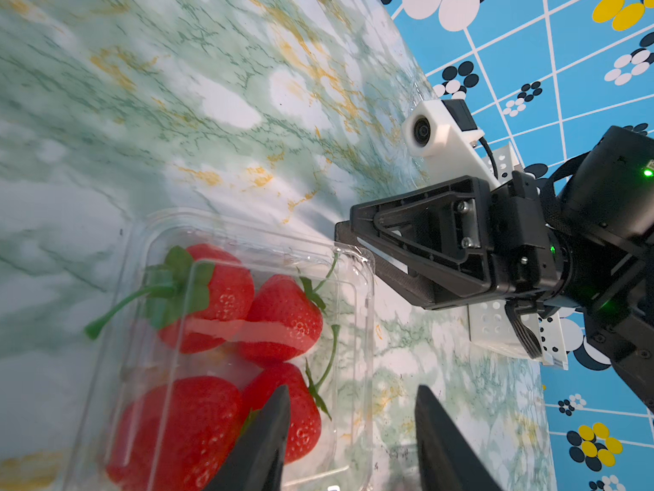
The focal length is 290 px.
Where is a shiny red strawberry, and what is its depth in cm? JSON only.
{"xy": [283, 305], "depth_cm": 13.7}
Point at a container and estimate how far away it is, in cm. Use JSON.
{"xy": [139, 364], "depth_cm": 11.6}
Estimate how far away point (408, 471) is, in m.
0.23
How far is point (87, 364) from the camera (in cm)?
10.4
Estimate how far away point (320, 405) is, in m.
0.18
